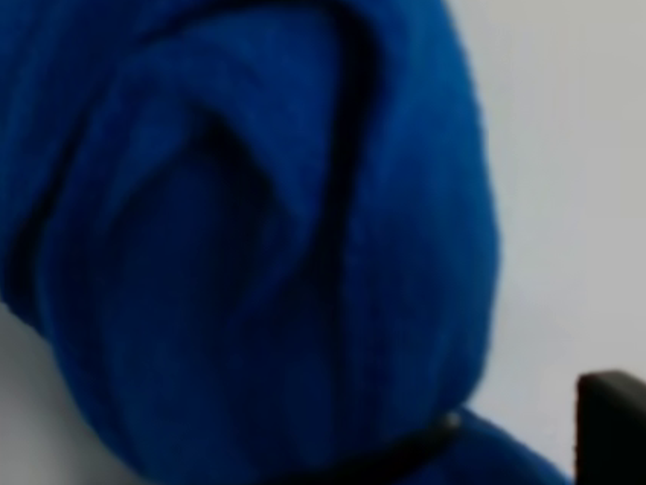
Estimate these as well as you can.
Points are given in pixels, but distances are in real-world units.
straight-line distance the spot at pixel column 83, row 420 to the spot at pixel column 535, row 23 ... 9.8 centimeters.
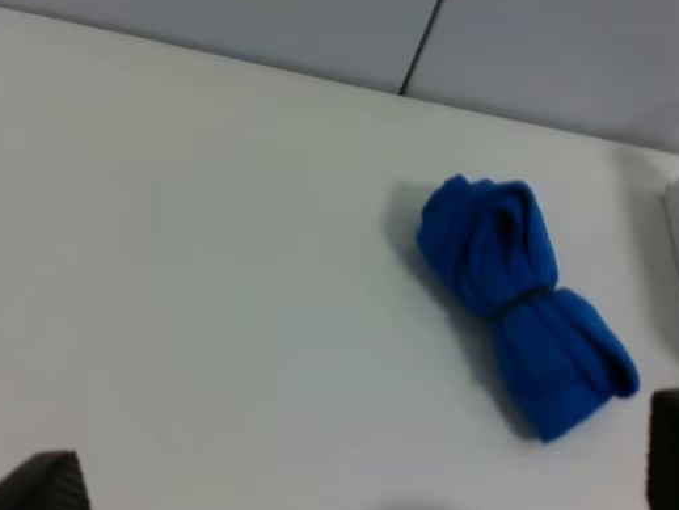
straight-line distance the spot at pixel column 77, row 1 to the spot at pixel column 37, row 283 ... 20.2 centimeters.
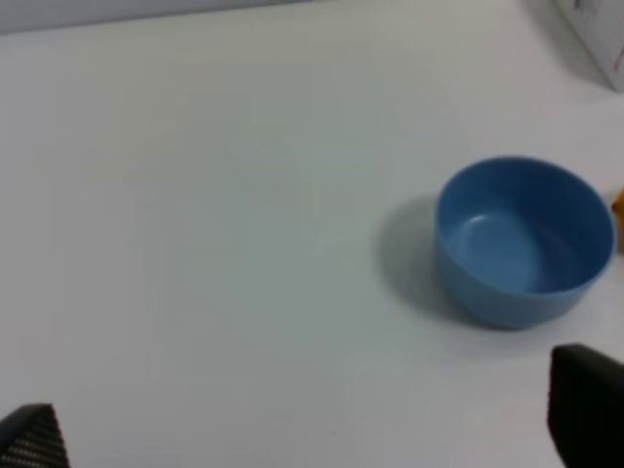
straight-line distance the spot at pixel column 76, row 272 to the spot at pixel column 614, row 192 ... 40.4 centimeters.
